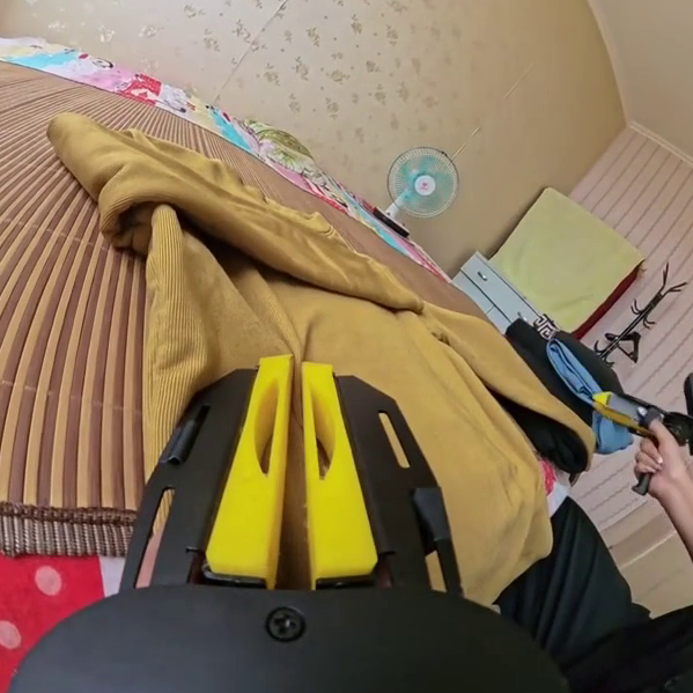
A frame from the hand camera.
estimated 3D distance, the point at <37, 479> to the point at <476, 259>: 3.2 m
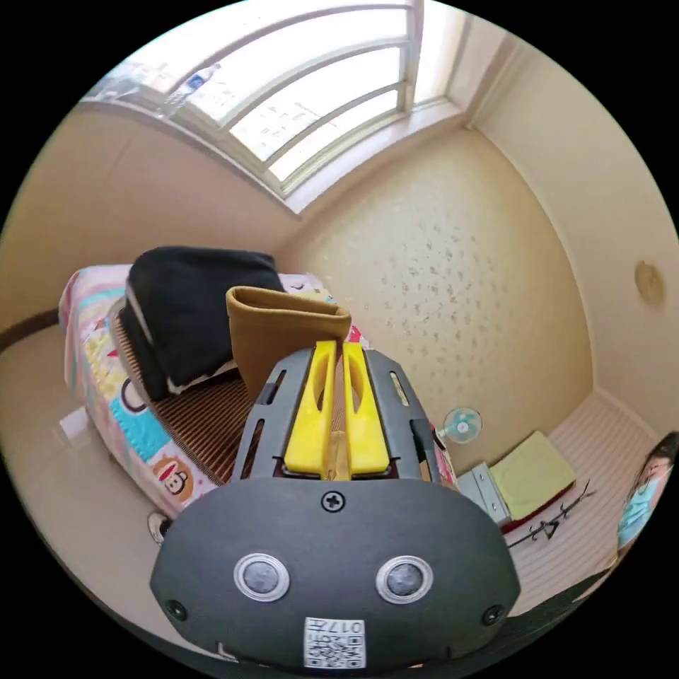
estimated 3D distance, the point at <450, 192> to the point at <457, 363>: 1.8 m
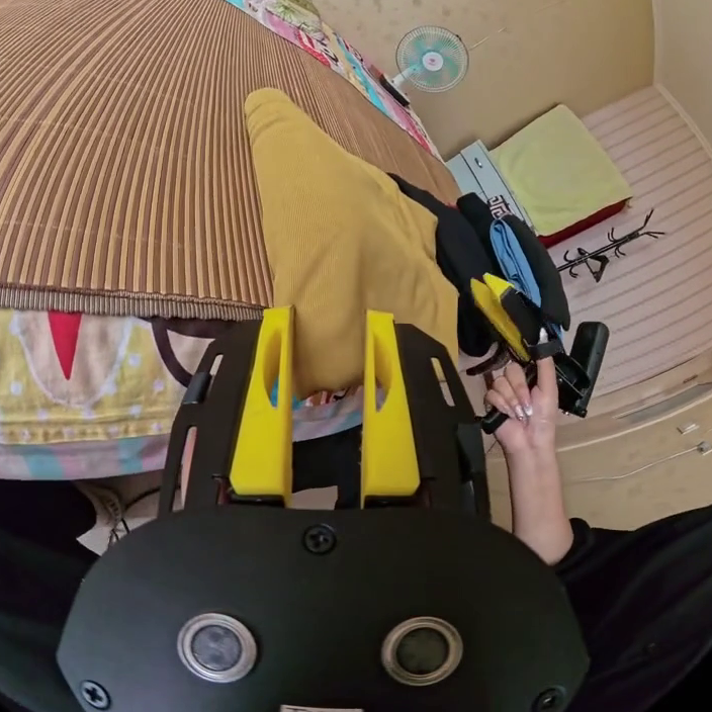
estimated 3D distance, the point at <380, 72> to the point at <568, 281>: 2.3 m
